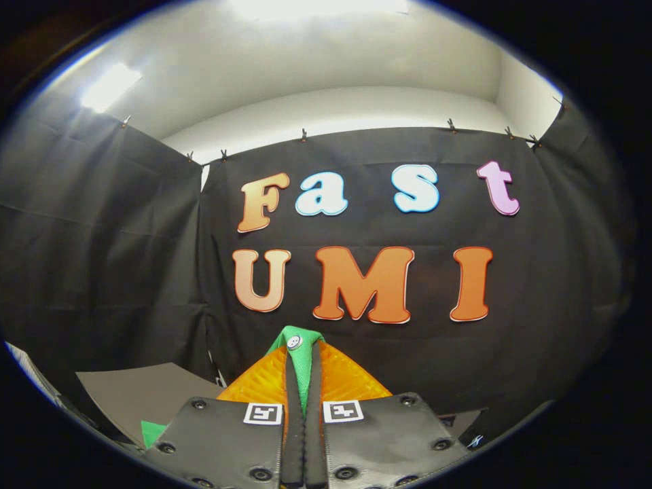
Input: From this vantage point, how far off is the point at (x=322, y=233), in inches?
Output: 34.8 inches.
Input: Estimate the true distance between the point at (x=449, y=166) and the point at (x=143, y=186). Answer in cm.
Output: 140.5 centimetres.
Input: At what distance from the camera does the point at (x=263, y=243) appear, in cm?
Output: 94.8 centimetres.
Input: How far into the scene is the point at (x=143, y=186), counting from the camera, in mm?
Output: 716 millimetres.
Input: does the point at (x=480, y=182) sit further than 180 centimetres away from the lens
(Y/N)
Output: N.
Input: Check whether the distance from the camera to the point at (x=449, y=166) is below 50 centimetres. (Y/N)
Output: N.
